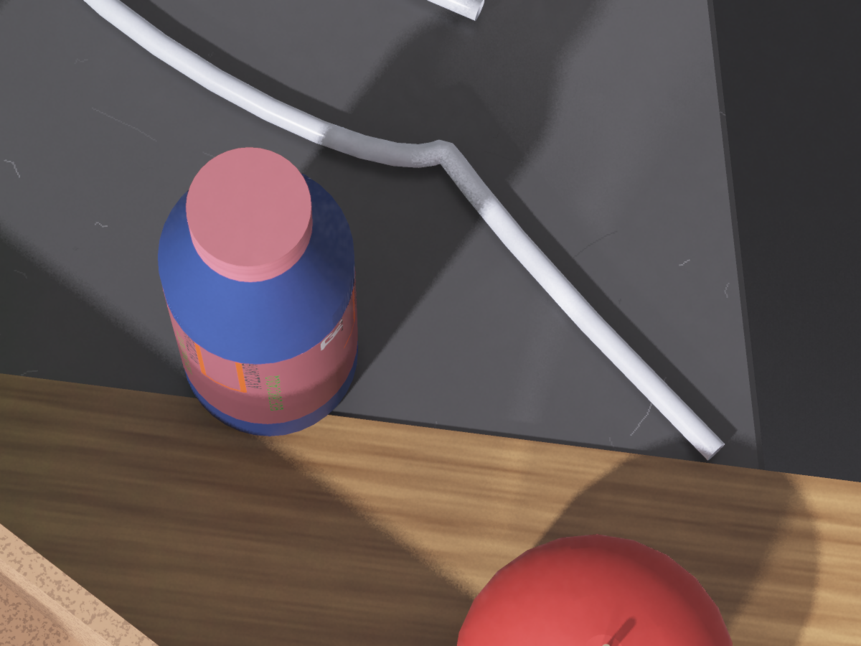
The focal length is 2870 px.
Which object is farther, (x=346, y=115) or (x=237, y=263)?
(x=346, y=115)

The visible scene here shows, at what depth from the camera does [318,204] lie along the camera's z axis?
716mm

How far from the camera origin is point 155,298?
2.696ft

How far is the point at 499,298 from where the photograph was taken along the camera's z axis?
0.823 m

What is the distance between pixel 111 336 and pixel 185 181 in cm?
5.1

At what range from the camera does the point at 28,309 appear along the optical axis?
32.29 inches

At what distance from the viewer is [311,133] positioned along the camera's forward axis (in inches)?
32.57

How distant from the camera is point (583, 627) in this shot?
0.727 m

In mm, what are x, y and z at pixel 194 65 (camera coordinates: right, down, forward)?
(-68, -74, 831)

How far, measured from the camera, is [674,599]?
0.736 meters

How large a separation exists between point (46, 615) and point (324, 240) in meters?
0.146

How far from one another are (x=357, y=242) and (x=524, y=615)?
143 mm

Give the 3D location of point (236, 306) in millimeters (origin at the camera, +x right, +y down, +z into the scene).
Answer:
(-48, -4, 708)

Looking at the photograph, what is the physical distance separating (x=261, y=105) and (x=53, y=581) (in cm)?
17.3

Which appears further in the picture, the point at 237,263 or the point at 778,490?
the point at 778,490

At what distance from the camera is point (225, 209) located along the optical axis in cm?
68.8

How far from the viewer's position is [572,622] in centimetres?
72.8

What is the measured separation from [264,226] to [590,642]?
5.38 inches

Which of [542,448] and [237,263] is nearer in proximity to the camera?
[237,263]

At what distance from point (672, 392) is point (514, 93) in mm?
102

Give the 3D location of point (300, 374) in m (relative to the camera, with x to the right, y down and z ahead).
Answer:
(-0.034, 0.013, 0.752)
